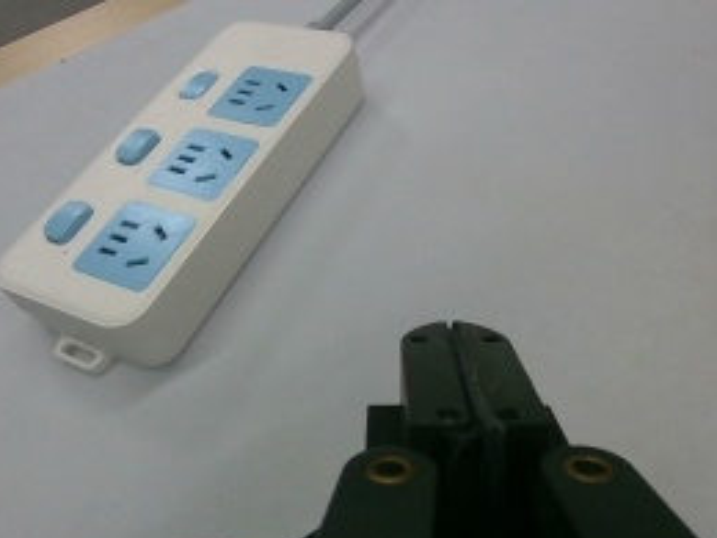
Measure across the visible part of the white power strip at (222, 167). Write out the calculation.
Actual span ≈ 16.9 cm
Opposite edges: (58, 337), (346, 40)
Span in pixels = √((346 - 58)² + (337 - 40)²) = 414 px
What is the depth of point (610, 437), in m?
0.182
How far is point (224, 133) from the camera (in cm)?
23.5
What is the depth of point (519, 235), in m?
0.230
